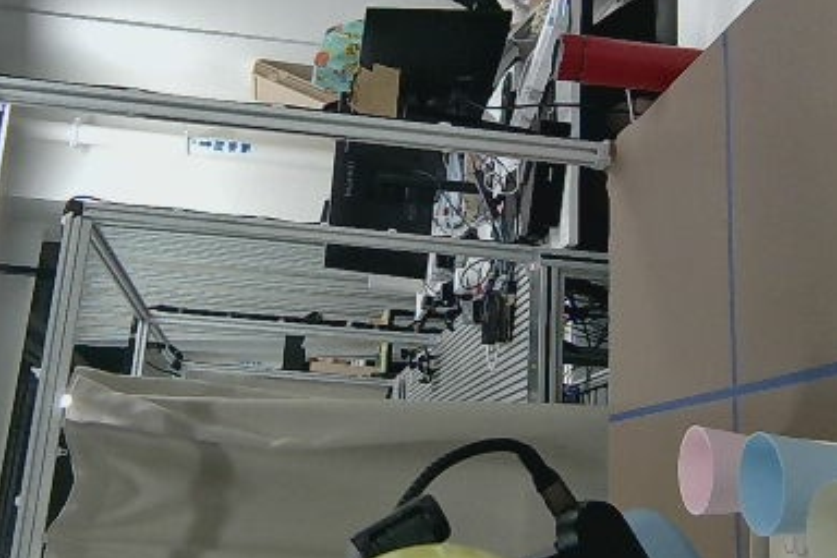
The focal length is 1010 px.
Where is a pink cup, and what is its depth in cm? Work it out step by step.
Location: (707, 467)
Edges: (706, 512), (714, 430)
Span in the image = sqrt((714 - 706)**2 + (512 - 430)**2) = 82 px
Real span ~ 7.0 cm
Depth = focal length * real span / span in the image = 1010 * 7.0 / 82 = 86.2 cm
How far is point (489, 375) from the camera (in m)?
2.37
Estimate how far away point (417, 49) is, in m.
2.24
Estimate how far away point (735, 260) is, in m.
1.04
